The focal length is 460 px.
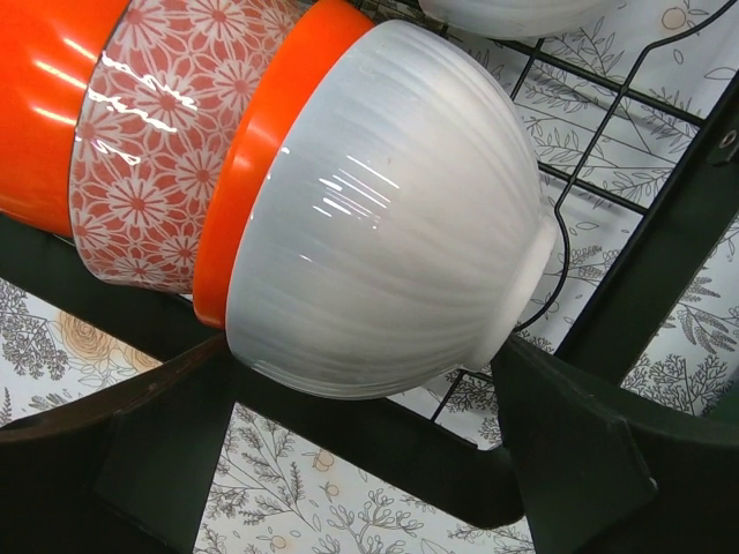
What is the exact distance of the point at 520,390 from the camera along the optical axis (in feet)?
0.395

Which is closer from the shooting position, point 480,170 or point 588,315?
point 480,170

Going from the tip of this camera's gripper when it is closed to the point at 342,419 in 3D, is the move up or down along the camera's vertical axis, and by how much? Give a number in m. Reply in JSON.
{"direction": "down", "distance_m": 0.038}

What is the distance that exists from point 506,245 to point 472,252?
0.010 meters

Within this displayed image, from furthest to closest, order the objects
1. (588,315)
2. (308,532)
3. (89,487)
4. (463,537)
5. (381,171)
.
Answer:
(308,532)
(463,537)
(588,315)
(381,171)
(89,487)

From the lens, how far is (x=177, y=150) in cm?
10.8

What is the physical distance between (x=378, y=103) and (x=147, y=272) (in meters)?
0.084

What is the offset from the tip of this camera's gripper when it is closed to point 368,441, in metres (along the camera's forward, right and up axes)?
(0.033, 0.001, -0.045)

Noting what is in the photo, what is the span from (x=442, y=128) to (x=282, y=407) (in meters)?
0.125

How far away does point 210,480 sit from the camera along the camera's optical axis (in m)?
0.121

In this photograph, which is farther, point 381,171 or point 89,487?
point 381,171

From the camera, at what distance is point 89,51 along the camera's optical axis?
4.44 inches

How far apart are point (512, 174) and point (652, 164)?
4.82 inches

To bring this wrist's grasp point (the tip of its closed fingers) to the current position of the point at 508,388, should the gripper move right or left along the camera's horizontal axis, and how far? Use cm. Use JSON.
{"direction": "right", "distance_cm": 4.1}

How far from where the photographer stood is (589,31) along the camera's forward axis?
18.5 cm

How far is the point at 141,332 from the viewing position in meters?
0.183

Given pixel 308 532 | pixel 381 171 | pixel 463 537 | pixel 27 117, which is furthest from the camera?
pixel 308 532

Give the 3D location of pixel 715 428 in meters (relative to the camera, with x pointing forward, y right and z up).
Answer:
(0.070, 0.054, -0.023)

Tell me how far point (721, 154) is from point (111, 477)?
0.581 feet

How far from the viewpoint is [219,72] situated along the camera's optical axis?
0.108 meters

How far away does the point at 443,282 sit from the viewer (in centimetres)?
10.2

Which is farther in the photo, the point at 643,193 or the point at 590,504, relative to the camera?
the point at 643,193

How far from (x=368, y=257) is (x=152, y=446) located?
57 millimetres

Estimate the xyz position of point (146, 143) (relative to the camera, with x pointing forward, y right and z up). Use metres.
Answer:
(0.106, -0.053, 0.033)

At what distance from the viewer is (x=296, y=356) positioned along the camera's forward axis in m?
0.111

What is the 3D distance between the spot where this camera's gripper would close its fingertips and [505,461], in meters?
0.095

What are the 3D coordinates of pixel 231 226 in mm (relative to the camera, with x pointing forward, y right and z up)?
(99, -30, 12)
